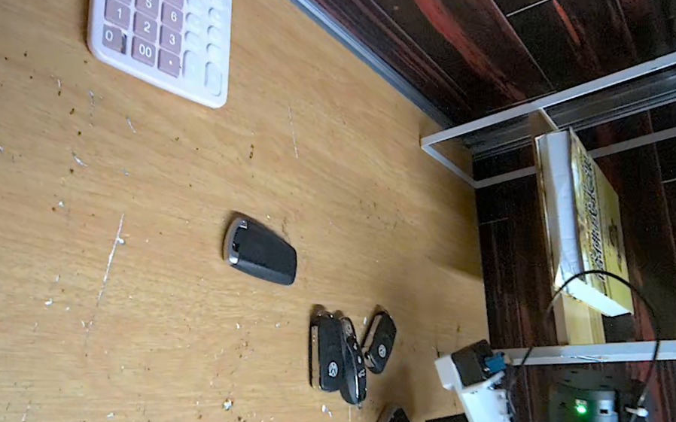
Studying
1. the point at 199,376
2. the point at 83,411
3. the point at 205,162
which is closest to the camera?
the point at 83,411

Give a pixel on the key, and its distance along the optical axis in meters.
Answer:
(394, 421), 0.543 meters

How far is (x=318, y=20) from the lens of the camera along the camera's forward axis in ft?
2.024

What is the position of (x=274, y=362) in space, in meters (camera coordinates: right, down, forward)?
(-0.056, 0.126, 0.431)

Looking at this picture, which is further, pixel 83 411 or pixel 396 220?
pixel 396 220

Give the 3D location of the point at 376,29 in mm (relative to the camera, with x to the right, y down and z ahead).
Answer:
(46, -215, 677)

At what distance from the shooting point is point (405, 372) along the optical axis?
0.611m

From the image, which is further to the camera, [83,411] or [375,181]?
[375,181]

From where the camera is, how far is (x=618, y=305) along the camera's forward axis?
699 millimetres

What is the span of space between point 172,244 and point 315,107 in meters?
0.254

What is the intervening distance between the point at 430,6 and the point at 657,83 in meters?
0.388

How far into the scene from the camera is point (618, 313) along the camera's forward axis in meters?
0.749

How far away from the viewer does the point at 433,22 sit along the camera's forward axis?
2.196ft

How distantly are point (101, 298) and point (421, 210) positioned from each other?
0.509m

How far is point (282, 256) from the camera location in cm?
44.4

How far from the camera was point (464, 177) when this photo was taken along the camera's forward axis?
2.983 feet

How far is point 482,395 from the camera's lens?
467mm

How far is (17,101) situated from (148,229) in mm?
111
